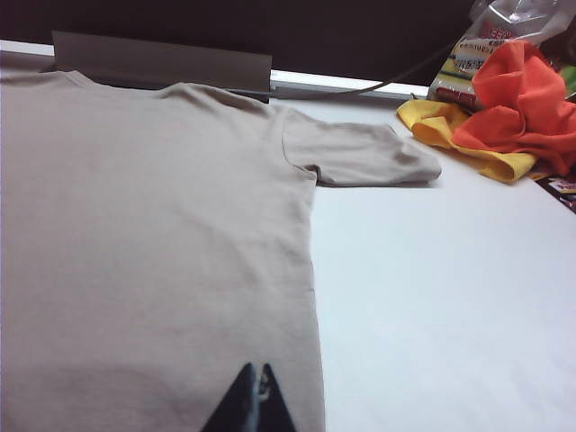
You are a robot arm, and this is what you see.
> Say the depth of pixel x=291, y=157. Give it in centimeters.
It's roughly 51.4cm from the lens.
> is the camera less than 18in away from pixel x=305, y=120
Nope
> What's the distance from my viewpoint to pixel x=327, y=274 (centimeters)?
Its depth is about 33.7cm.
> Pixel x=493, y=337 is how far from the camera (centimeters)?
I'd say 30.0cm.
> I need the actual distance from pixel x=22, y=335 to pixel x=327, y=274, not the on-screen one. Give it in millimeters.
The distance is about 214mm.
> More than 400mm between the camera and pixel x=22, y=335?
Nope
